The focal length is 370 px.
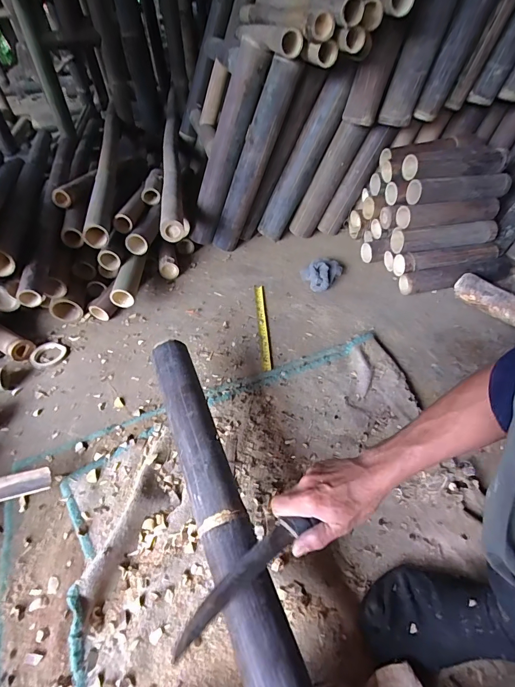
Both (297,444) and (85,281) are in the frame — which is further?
(85,281)

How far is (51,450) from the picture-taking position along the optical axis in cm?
67.7

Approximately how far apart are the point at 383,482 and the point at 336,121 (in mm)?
825

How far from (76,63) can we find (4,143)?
2.093 ft

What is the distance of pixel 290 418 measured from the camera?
2.302 ft

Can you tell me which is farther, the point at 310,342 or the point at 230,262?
the point at 230,262

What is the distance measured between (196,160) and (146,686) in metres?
1.512

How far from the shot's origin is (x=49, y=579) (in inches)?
20.86

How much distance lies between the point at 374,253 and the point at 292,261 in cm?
22.5

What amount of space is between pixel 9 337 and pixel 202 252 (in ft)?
1.769

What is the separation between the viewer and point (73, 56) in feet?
5.689

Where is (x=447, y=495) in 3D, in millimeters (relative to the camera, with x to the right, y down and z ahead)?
(299, 238, 580)

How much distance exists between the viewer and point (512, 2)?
74.3cm

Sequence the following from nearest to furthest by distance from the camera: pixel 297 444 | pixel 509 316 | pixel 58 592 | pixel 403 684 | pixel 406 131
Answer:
pixel 403 684 → pixel 58 592 → pixel 297 444 → pixel 509 316 → pixel 406 131

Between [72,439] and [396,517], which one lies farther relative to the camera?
[72,439]

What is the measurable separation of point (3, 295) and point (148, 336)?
33.3cm

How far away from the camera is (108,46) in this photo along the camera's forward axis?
55.56 inches

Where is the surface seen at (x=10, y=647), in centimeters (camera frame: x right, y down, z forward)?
(-31.9, 39.3, 47.7)

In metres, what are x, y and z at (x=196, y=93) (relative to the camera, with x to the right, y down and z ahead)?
(-0.223, -0.907, 1.341)

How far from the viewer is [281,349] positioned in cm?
83.1

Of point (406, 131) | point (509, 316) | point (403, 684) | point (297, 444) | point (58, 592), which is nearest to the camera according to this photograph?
point (403, 684)

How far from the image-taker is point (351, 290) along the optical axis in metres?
0.951

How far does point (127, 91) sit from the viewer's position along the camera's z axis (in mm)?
1584
